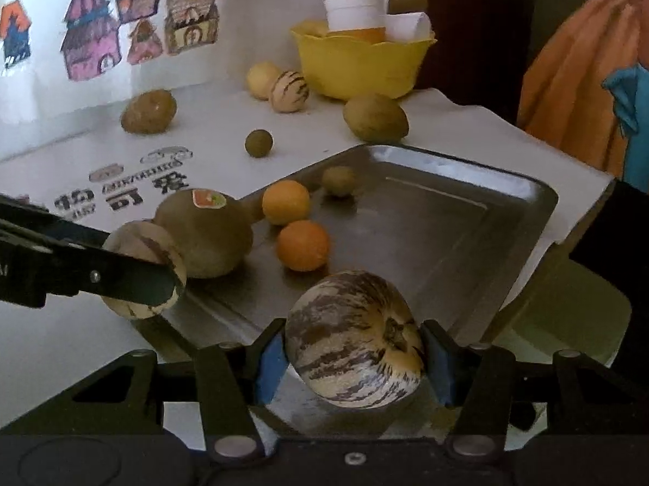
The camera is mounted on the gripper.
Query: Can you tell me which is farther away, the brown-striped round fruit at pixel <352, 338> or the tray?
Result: The tray
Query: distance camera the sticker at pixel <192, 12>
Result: Approximately 454 mm
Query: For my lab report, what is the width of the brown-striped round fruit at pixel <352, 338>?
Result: Approximately 41 mm
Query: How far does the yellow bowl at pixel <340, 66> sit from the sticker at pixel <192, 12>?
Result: Approximately 217 mm
